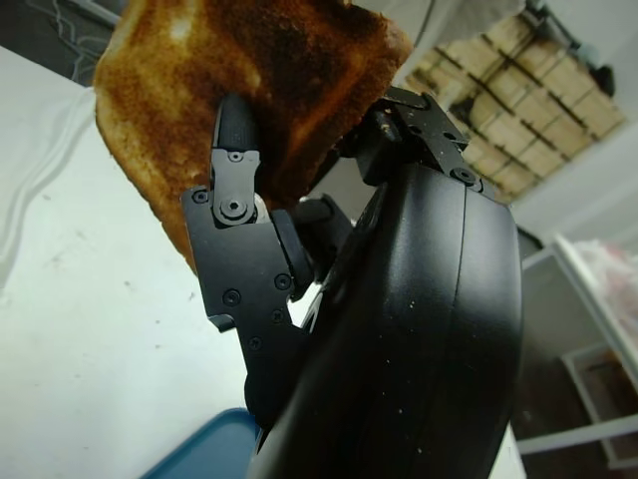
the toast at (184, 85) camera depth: 10.4 cm.
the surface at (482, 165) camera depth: 336.9 cm.
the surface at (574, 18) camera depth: 238.5 cm.
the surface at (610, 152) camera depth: 288.6 cm.
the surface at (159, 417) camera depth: 23.0 cm.
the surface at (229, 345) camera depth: 29.2 cm.
